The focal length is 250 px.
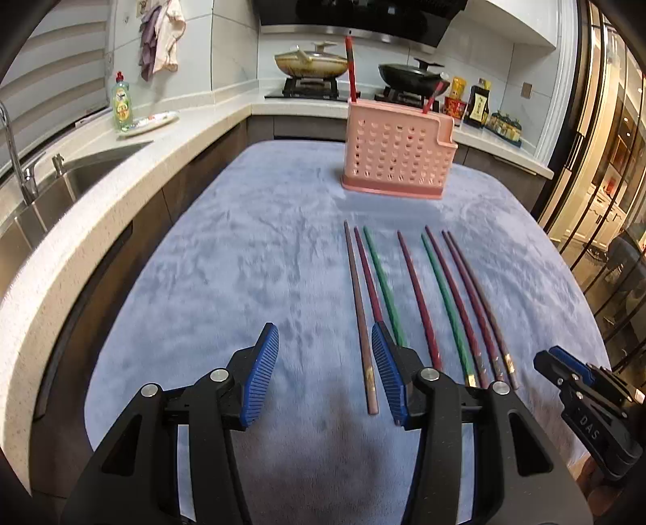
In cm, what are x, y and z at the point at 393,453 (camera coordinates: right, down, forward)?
(5.2, 14.2, 13.9)

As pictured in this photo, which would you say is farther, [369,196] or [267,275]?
[369,196]

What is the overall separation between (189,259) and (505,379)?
1.212 feet

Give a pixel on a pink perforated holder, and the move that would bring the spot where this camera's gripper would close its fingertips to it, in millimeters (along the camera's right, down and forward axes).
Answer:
(393, 158), offset (108, -196, 223)

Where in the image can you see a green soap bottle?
(121, 107)

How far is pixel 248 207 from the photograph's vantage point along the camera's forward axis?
1.124ft

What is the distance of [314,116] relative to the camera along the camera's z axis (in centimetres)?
71.5

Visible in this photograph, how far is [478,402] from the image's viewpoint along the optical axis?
63 mm

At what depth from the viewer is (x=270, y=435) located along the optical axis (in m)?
0.146

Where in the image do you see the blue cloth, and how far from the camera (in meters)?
(242,251), 0.279 meters

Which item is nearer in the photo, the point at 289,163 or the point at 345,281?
the point at 345,281

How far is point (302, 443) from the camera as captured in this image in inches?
5.68

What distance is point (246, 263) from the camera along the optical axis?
26.6cm

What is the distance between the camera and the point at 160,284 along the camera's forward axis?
0.766 ft

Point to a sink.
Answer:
(81, 174)

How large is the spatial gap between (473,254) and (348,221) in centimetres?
18.3

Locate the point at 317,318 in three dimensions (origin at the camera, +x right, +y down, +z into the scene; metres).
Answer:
(-0.006, 0.051, 0.224)

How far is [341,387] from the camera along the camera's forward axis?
0.178m

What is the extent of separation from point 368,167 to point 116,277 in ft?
1.355

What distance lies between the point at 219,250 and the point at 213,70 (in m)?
0.752

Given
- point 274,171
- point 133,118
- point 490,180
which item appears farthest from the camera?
point 133,118
